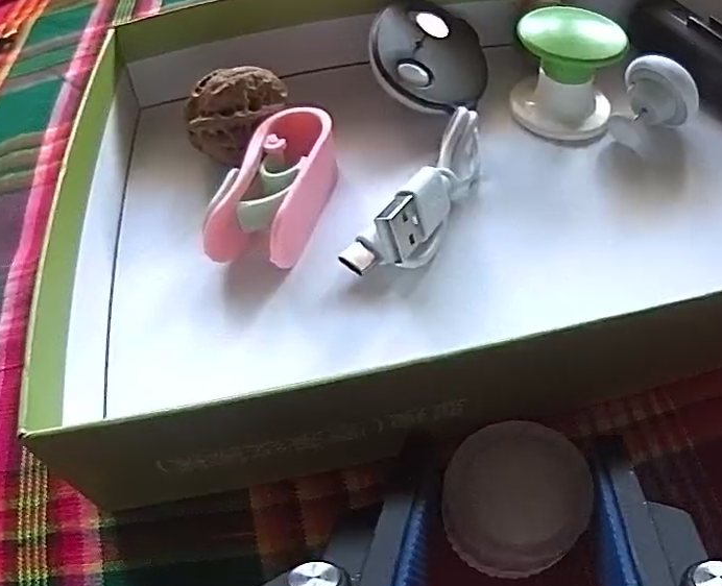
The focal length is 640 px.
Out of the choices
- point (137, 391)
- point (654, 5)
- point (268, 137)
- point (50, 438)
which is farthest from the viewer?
point (654, 5)

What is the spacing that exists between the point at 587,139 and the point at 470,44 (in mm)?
50

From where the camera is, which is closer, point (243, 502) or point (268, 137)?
point (243, 502)

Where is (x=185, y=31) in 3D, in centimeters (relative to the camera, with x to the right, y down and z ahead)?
(-6.1, -8.3, 19.4)

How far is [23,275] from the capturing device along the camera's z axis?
176 mm

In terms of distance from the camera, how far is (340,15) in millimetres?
199

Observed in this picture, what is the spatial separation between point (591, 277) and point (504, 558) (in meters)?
0.078

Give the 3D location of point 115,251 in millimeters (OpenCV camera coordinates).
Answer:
(-70, -11, 172)

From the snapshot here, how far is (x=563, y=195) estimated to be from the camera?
0.170 meters

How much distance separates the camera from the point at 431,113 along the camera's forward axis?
7.71 inches

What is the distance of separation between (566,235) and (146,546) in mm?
128

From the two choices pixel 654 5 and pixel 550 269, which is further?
pixel 654 5

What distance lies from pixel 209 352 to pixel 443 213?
0.220ft

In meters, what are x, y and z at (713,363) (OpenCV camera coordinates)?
(0.076, 0.016, 0.125)

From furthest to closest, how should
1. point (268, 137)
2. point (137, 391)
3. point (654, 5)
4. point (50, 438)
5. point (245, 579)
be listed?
1. point (654, 5)
2. point (268, 137)
3. point (137, 391)
4. point (245, 579)
5. point (50, 438)

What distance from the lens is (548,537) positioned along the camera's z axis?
10.2cm

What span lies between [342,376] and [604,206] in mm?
103

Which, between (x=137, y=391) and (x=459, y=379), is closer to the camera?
(x=459, y=379)

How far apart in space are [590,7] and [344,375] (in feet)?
0.583

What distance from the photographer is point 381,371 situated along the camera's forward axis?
0.101 m

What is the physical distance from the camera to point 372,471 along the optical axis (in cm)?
13.0

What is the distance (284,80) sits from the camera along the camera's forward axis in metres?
0.213

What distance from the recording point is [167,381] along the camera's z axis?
14.6 cm
